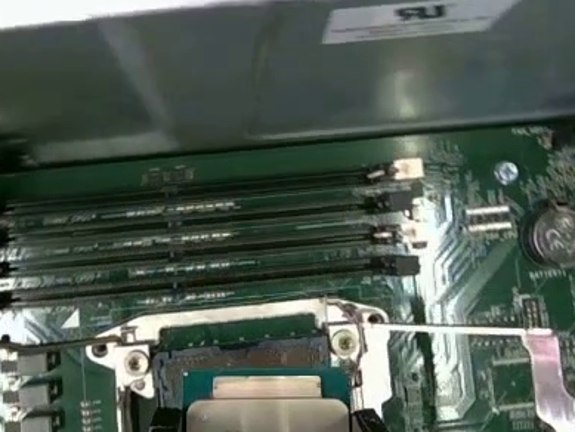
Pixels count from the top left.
<question>Please tell me the depth of the point at (x=87, y=256) as seen from the camera. In m, please.</question>
<answer>0.194 metres</answer>
<question>Which is the more distant of the point at (x=263, y=422) and the point at (x=53, y=388)?</question>
<answer>the point at (x=53, y=388)</answer>
<question>Could you figure out which of the point at (x=135, y=420) and the point at (x=541, y=404) is farther away?</question>
<answer>the point at (x=135, y=420)</answer>
<question>is the point at (x=398, y=207) closer than 0.11 metres to the camera
Write 1 for yes and 0 for no.</question>
<answer>0</answer>
<question>How long would a straight line from the point at (x=87, y=256) to the point at (x=135, y=420) be? In m, please.</question>
<answer>0.057 metres</answer>
